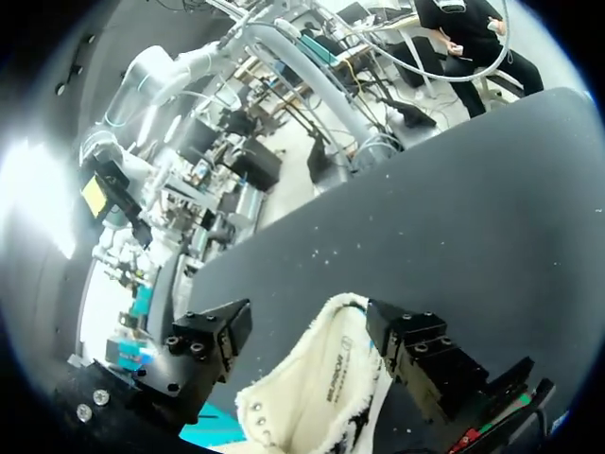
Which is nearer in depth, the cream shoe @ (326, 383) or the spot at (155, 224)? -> the cream shoe @ (326, 383)
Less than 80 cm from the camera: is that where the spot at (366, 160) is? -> no
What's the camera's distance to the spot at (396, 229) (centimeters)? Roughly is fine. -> 20 cm
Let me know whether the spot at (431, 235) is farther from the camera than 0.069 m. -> yes
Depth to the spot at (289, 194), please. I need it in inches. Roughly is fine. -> 76 in
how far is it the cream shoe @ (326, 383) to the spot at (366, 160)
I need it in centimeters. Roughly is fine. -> 108 cm
